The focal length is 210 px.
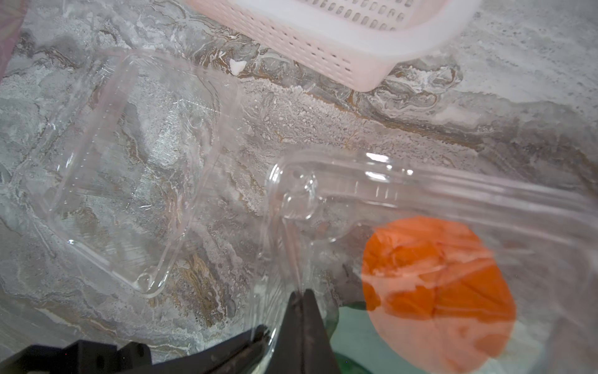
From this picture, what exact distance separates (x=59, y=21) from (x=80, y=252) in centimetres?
31.8

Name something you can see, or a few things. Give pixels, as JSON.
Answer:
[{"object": "empty clear container", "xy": [130, 162]}]

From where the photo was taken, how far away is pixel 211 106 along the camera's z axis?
235 millimetres

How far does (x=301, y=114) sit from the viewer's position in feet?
0.699

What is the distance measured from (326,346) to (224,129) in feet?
0.695

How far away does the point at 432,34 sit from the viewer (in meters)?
0.092

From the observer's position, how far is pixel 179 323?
205 millimetres

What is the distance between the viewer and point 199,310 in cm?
20.3

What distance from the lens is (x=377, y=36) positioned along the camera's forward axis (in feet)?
0.321

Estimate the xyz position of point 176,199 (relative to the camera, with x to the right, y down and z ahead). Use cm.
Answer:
(-13.2, 1.6, 22.6)

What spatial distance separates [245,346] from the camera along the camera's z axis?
0.106 metres

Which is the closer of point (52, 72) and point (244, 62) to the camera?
point (244, 62)

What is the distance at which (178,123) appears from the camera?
240mm

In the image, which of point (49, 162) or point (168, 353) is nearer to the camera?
point (168, 353)

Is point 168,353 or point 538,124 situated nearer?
point 538,124

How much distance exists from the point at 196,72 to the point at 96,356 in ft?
0.809

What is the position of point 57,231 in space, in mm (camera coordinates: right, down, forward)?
(-289, 53, 250)

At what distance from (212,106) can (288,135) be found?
0.096 m
